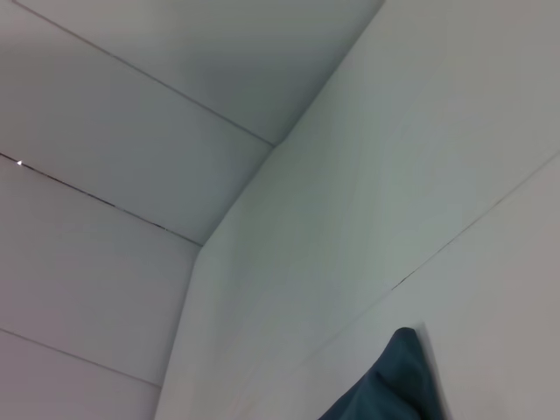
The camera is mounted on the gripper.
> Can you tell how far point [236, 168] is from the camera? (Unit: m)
1.146m
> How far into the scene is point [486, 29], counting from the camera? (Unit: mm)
548mm
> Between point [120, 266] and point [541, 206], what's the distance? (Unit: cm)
97.5cm
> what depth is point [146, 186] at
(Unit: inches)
46.5in
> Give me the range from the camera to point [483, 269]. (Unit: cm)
39.0cm
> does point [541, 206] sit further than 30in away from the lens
no
